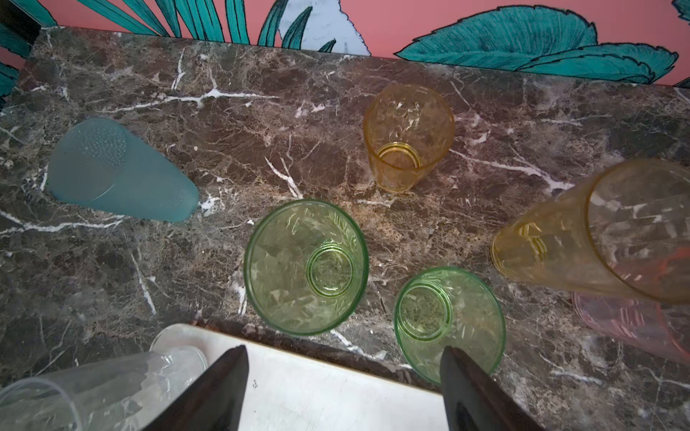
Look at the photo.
Suppose the tall translucent green tapered tumbler at pixel x=109, y=174 and the short green tumbler at pixel x=320, y=270 swapped spots. In the image, which side of the tall translucent green tapered tumbler at pixel x=109, y=174 would the short green tumbler at pixel x=320, y=270 then be on: left or right?
Answer:
left
In a sideways sweep starting at the far right edge of the camera view, does the gripper line up with the tall translucent green tapered tumbler at pixel x=109, y=174 after or before its current spot?
Answer:
after
